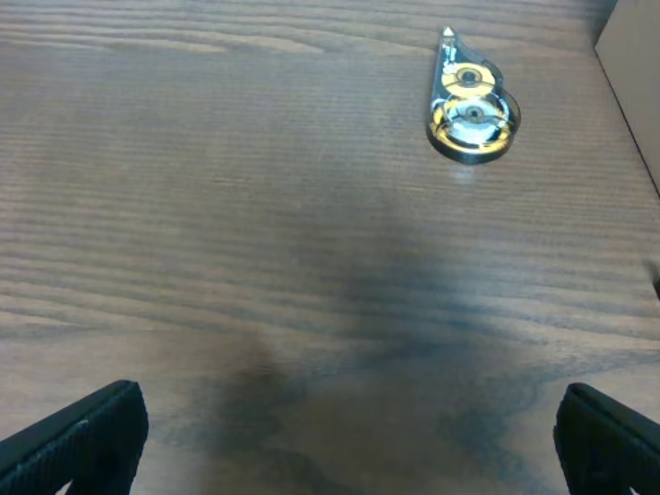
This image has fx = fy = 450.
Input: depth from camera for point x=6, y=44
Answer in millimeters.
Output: around 295 mm
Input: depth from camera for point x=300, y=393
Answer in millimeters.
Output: around 177 mm
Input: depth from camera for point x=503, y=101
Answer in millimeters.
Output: around 230 mm
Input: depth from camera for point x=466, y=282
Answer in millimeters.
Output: around 195 mm
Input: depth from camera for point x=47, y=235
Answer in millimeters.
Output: around 219 mm
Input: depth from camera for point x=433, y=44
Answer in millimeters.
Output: around 274 mm
